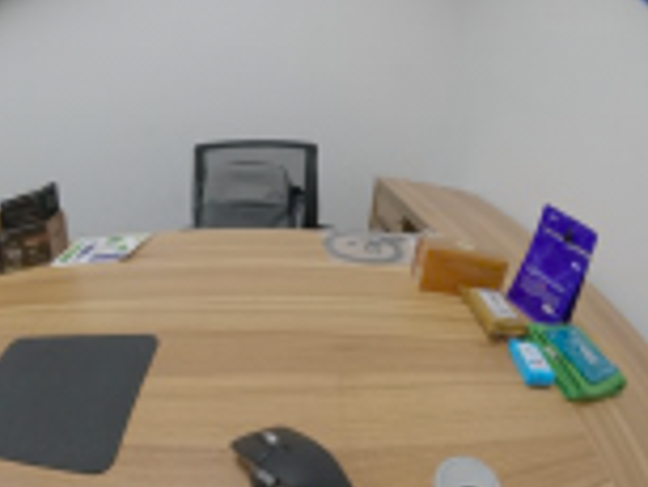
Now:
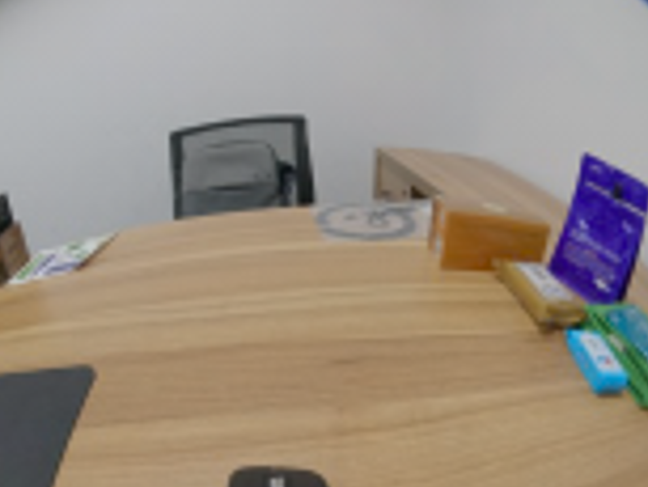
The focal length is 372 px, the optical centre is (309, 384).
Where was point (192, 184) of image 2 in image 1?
[213, 196]
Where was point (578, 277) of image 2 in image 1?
[528, 302]
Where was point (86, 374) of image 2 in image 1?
[151, 341]
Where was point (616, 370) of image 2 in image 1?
[545, 370]
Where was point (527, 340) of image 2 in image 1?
[478, 345]
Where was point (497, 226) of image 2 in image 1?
[465, 260]
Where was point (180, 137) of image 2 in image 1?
[203, 150]
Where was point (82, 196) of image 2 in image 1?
[98, 191]
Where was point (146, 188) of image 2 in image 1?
[159, 191]
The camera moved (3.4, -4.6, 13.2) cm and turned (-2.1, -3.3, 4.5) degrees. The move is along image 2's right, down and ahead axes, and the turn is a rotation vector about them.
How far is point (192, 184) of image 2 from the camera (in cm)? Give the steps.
Match in image 1: (213, 196)
Lens distortion: too large to triangulate
Depth by eye ≈ 87.5 cm
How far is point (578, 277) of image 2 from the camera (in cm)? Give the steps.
Match in image 1: (528, 302)
Lens distortion: too large to triangulate
Depth by eye ≈ 39.0 cm
